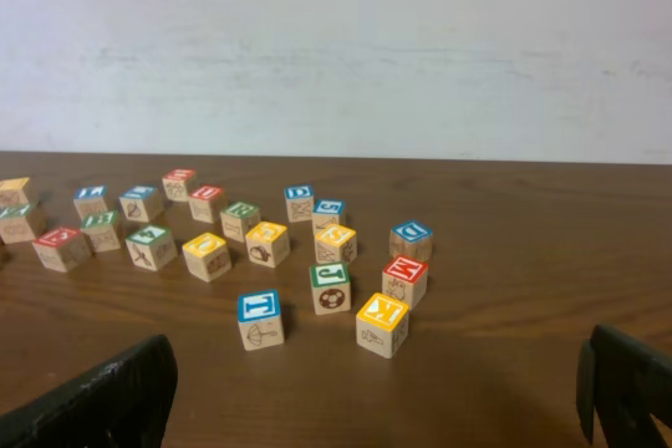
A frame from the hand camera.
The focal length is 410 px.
Input: Is the blue-lettered cube at <411, 235> beyond where the jaws end up after a 20 in advance along their pointing direction? (yes/no)
Output: no
Input: Check whether the yellow block at <383, 310> sits less than 18 in away from the jaw tips. (yes/no)
Output: yes
Input: Tell me the sideways distance I'd have to cover to line up with the blue-lettered cube at <411, 235>. Use inches.
Output: right 1.3
